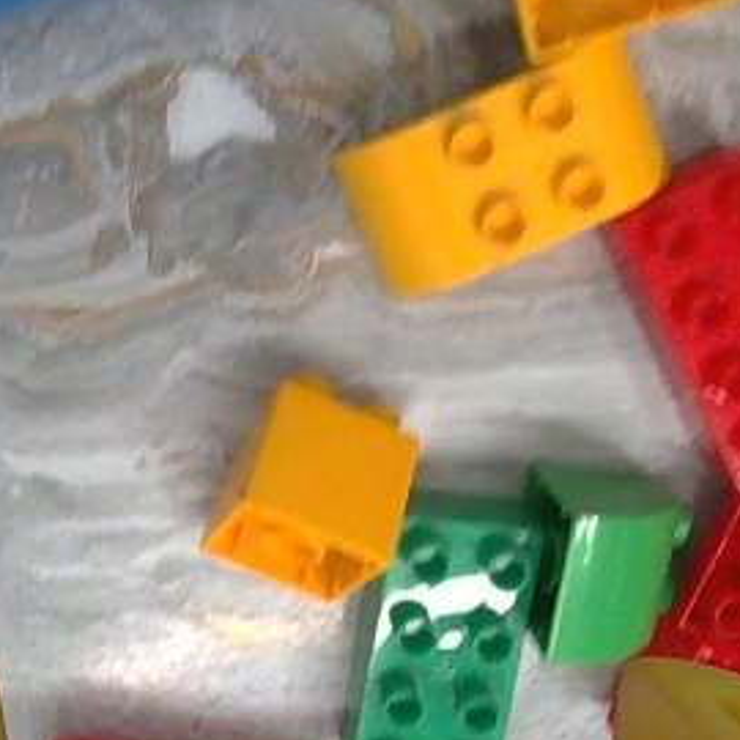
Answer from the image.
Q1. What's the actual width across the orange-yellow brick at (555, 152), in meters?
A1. 0.031 meters or so.

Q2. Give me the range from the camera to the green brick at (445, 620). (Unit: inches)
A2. Estimated at 8.7 inches.

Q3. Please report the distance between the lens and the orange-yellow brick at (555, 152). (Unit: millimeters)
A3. 202 millimeters.

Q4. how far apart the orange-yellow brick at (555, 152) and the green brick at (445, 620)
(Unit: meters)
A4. Best guess: 0.097 meters.

